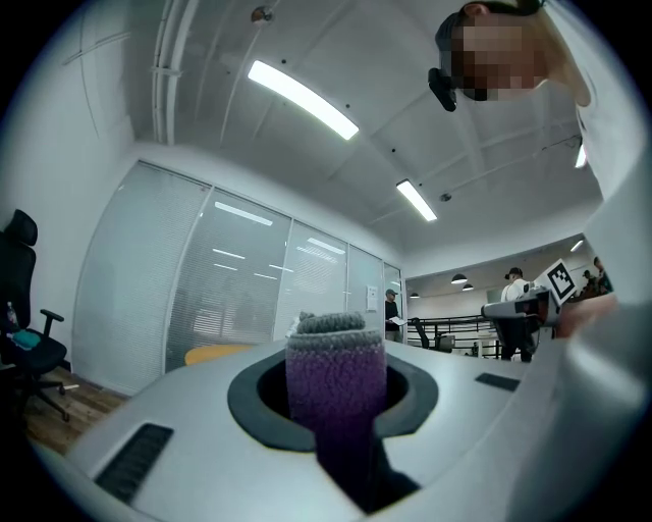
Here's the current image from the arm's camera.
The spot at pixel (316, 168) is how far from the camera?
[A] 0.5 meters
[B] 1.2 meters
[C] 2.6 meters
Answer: C
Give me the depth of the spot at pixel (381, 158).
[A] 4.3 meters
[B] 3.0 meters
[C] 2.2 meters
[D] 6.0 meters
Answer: C
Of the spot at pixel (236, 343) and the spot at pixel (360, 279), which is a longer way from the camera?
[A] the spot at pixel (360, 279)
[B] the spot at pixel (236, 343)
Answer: A
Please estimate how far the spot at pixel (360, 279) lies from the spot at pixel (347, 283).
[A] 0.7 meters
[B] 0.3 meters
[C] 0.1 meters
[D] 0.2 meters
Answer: B
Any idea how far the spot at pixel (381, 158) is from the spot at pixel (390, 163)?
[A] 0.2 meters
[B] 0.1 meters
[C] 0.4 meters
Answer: A
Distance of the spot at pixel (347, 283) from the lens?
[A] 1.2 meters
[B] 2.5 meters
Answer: B
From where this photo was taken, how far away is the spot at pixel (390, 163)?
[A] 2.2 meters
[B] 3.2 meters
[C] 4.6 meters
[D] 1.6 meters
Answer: A
